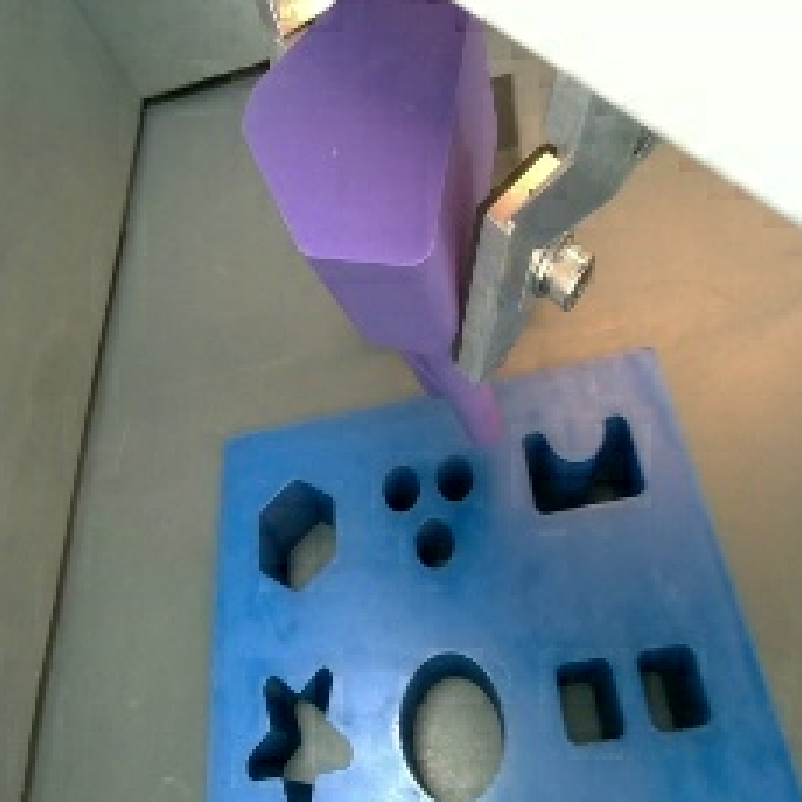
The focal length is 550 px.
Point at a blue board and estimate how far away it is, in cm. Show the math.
Location: (579, 558)
Endpoints: (218, 583), (730, 583)
Apparent size = 730 - 218 = 512 px
Real size: about 22.9 cm
Depth = focal length * real size / apparent size = 550 * 22.9 / 512 = 24.6 cm
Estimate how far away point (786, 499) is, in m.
0.28
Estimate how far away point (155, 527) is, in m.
0.35
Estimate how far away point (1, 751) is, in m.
0.29
